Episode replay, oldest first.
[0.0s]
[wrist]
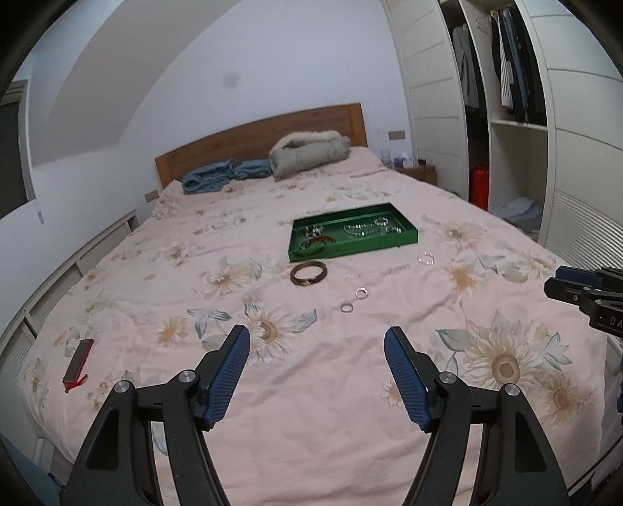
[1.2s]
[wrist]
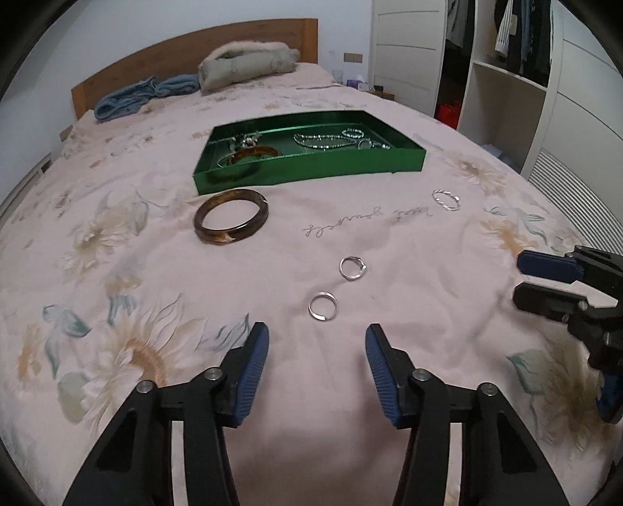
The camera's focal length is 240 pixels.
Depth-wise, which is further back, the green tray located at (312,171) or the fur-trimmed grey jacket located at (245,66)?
the fur-trimmed grey jacket
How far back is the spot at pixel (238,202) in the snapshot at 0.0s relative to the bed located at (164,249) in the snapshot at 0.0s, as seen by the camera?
about 15.0 in
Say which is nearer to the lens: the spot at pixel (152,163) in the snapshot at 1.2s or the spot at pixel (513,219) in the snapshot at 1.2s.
the spot at pixel (513,219) in the snapshot at 1.2s
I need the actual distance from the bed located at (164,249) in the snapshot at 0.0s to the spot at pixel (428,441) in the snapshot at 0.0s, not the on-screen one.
about 40.4 in
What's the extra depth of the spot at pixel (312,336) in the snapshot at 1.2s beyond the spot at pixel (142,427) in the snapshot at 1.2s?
about 4.1 in
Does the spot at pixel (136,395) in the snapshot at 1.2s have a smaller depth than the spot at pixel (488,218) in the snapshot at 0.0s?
yes
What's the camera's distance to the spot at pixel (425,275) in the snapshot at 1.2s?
about 7.1 in
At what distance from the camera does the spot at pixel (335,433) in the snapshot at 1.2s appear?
about 4.2 in
